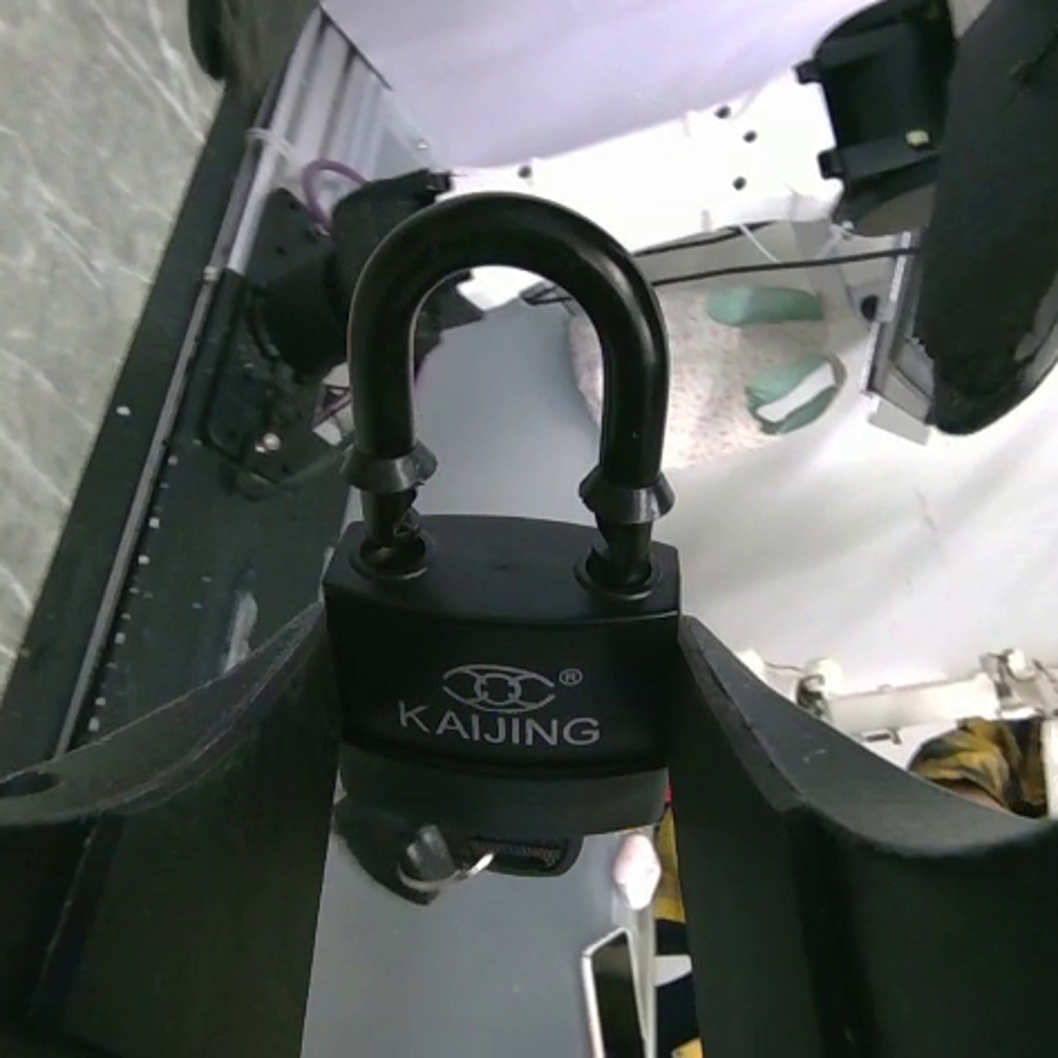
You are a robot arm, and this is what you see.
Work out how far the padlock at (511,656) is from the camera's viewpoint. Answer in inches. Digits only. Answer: 5
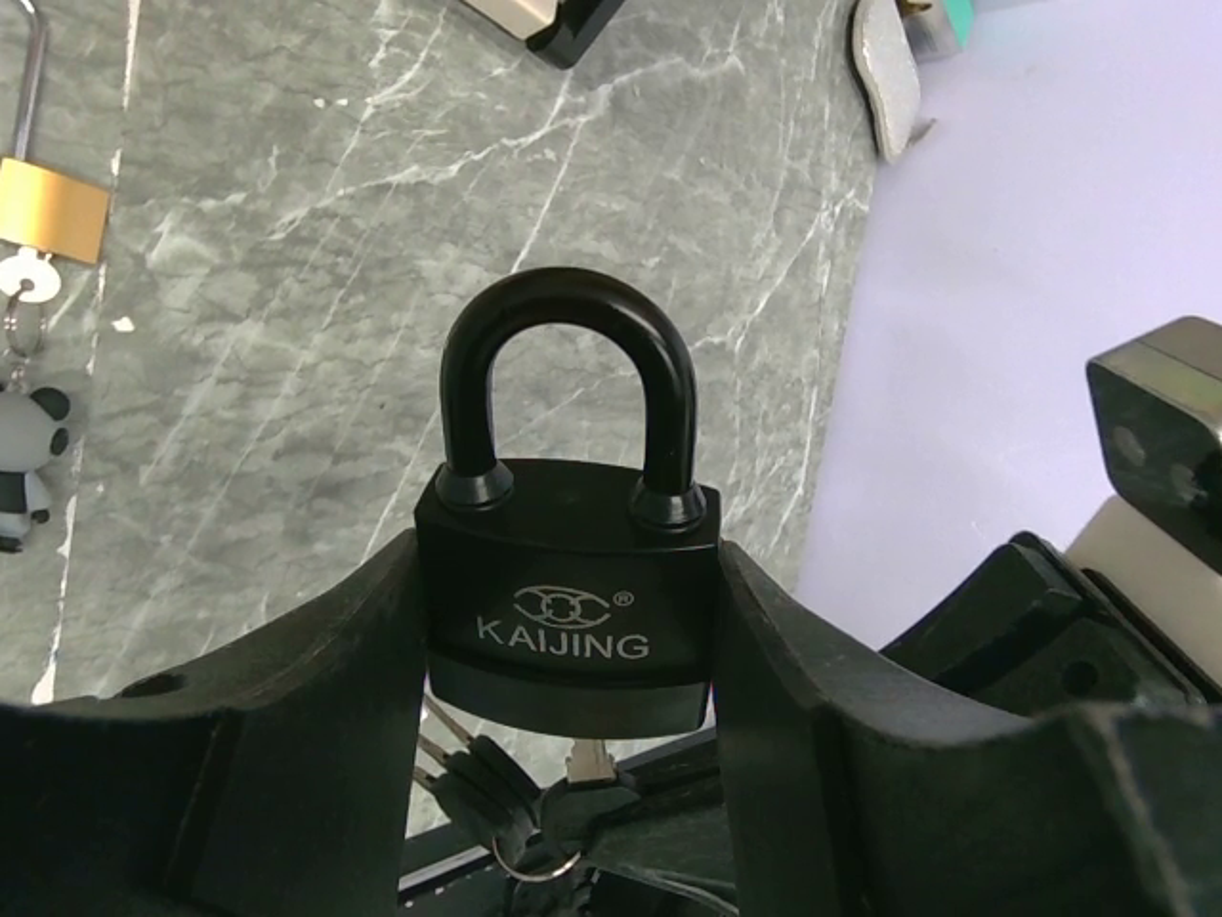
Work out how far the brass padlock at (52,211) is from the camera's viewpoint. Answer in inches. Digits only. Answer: 10
